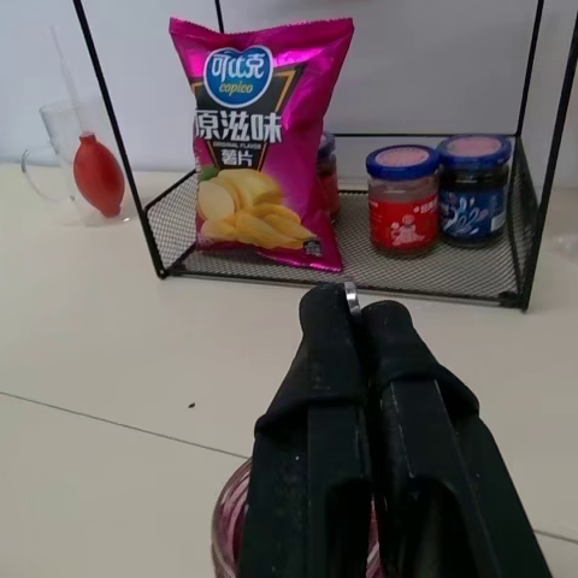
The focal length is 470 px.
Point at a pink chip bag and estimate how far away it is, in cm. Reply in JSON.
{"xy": [264, 83], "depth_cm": 33.6}
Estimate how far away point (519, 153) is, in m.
0.412
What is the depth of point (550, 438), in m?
0.250
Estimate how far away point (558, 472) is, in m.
0.234
